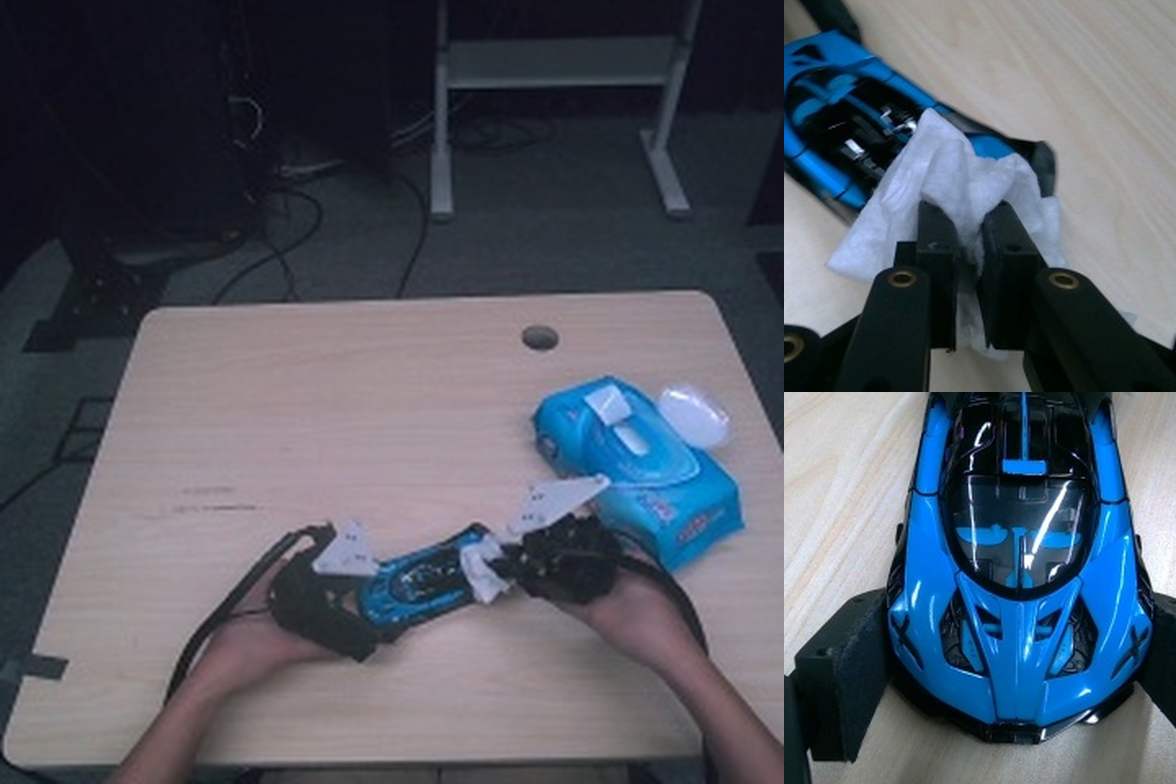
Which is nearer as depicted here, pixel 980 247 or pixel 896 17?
pixel 980 247

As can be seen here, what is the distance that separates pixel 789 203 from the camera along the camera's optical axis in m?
0.14

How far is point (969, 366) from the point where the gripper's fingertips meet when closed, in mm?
60

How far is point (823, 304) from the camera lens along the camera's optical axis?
13.0 centimetres

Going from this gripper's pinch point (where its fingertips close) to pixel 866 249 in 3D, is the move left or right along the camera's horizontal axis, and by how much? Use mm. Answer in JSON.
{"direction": "left", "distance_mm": 21}

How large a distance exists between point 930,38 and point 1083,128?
0.10m

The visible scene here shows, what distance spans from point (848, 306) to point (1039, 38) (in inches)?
7.06

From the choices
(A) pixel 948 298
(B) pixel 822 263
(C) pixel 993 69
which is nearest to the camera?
(A) pixel 948 298

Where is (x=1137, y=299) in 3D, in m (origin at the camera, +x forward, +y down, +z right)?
(0.155, 0.042, 0.063)

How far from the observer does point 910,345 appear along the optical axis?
0.166 feet

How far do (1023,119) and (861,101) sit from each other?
8.3cm

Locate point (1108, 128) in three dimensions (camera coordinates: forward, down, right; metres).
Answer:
(0.192, -0.035, 0.064)

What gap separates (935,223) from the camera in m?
0.08

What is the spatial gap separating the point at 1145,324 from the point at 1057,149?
8.4 centimetres

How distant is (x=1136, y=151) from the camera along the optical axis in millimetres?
189

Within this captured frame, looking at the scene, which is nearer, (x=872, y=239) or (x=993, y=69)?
(x=872, y=239)

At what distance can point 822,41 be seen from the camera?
158 mm

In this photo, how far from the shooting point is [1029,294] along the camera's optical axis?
71 mm

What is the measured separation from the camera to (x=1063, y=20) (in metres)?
0.22

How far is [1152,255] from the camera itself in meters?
0.17

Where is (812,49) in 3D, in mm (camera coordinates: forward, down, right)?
(156, -69, -78)

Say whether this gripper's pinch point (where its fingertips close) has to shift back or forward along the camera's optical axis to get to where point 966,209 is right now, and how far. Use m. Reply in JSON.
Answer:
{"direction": "back", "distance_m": 0.032}

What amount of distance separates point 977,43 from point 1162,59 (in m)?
0.11

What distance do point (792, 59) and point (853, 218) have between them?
8.4 centimetres

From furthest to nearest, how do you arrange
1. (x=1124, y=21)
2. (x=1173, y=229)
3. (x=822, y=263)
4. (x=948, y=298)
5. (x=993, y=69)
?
(x=1124, y=21), (x=993, y=69), (x=1173, y=229), (x=822, y=263), (x=948, y=298)

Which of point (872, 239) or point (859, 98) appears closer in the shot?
point (872, 239)

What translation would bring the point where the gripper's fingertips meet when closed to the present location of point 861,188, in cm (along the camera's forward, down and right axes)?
(1.6, -0.9, -3.6)
